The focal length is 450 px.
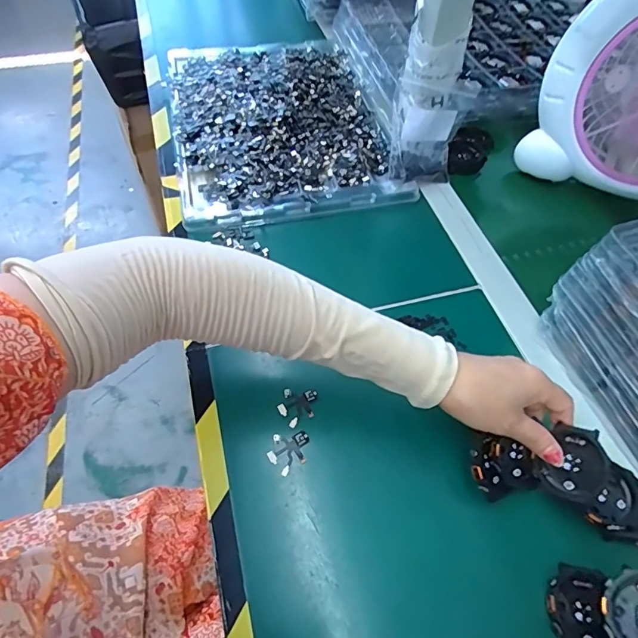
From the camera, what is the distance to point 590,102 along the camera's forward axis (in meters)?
0.56

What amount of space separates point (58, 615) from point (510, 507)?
1.072 ft

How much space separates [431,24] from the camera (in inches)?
18.45

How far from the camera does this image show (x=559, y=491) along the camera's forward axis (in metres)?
0.33

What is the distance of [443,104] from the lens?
1.722ft

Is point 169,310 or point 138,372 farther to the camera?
point 138,372

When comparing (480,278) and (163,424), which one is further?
(163,424)

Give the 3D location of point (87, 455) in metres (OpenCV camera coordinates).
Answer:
(-0.576, 0.340, 1.114)

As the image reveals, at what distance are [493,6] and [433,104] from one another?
1.543 feet

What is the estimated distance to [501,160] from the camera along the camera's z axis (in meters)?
0.71

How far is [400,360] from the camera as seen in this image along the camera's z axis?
30.1cm

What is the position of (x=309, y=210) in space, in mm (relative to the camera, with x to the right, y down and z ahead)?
(-11, -126, 519)

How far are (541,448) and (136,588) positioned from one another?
389 mm

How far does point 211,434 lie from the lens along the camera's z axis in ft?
1.22

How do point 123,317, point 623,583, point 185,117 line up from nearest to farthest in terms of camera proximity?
point 123,317 < point 623,583 < point 185,117

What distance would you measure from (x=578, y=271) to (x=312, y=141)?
35.9cm

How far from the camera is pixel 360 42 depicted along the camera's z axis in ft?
2.29

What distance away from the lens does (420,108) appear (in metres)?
0.53

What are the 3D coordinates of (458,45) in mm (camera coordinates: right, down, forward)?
(148, -292, 475)

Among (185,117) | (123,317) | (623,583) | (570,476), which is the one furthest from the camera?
(185,117)

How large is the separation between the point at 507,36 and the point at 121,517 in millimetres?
914

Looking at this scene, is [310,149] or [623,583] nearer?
[623,583]

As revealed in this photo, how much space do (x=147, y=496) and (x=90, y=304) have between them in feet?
1.24
